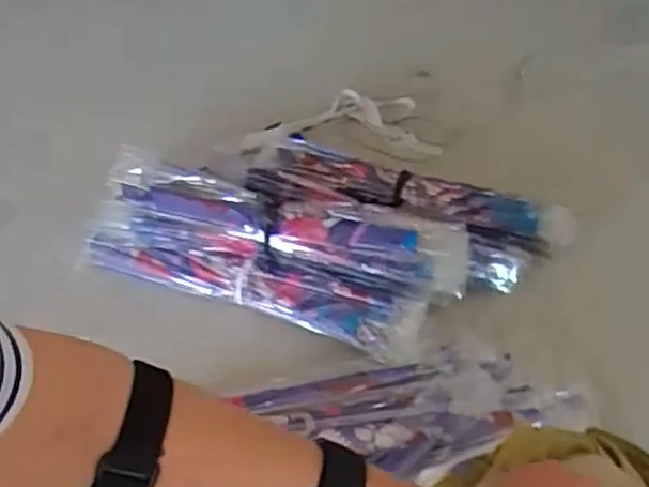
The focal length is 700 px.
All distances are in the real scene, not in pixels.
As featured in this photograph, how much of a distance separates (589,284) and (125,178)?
0.886 m

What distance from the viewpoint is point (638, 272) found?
4.174 ft

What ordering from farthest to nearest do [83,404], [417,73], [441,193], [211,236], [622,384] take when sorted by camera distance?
[417,73] → [441,193] → [211,236] → [622,384] → [83,404]

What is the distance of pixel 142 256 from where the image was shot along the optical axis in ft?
4.359

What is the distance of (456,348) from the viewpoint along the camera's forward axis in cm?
121.9

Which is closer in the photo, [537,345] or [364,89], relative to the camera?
[537,345]

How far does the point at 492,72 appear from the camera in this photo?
1.837 metres

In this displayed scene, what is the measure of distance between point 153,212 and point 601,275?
32.75 inches

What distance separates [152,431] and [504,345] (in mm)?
992

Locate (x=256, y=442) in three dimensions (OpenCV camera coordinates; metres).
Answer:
(-0.034, 0.099, 0.352)

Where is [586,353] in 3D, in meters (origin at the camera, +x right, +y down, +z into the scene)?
(0.452, 0.190, 1.203)

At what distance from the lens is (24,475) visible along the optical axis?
318 millimetres

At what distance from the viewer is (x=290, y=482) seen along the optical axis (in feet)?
1.155

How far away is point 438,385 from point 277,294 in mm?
327

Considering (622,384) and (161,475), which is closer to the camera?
(161,475)

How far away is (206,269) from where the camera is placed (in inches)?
50.89

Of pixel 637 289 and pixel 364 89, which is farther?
pixel 364 89

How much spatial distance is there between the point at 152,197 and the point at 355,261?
40.0cm

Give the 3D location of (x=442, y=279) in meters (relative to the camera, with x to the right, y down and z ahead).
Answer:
(0.205, 0.063, 1.220)

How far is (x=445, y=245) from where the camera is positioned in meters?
1.208

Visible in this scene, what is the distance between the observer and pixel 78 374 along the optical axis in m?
0.328

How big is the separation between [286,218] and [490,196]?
17.59 inches

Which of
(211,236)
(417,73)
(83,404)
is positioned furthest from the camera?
(417,73)
